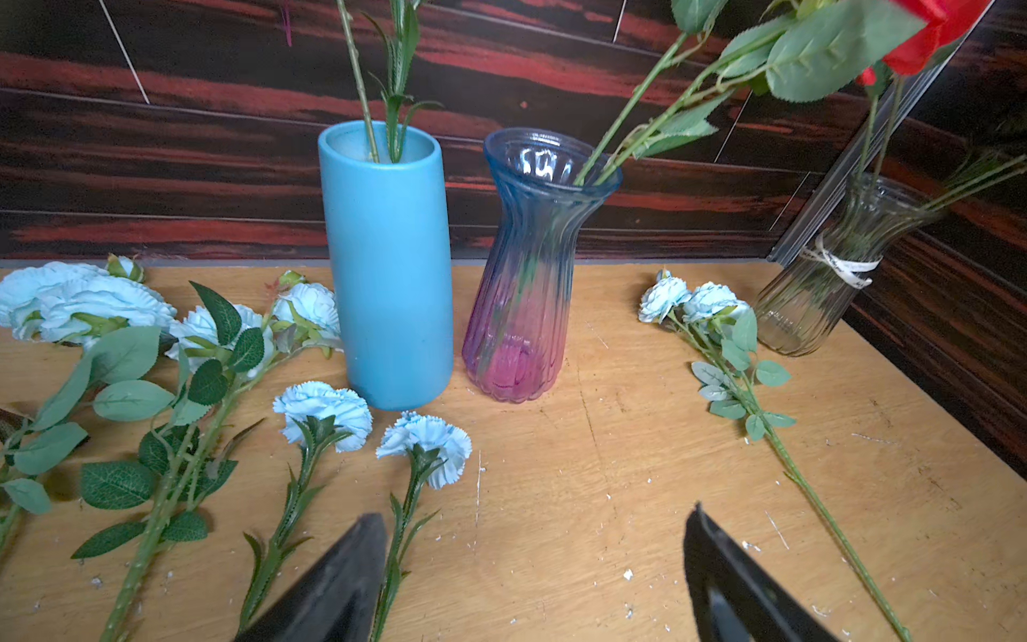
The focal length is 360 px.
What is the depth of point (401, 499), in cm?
28.4
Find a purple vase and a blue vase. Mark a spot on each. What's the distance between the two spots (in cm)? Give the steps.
Purple vase: pixel (516, 311), depth ≈ 29.9 cm
Blue vase: pixel (388, 267), depth ≈ 23.9 cm
Offset in the image plane ≈ 8.7 cm
Depth offset = 29.9 - 23.9 = 6.0 cm
Total distance = √(offset in the image plane² + depth offset²) = √(8.7² + 6.0²) = 10.6 cm
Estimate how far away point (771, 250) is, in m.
0.733
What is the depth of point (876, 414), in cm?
46.0
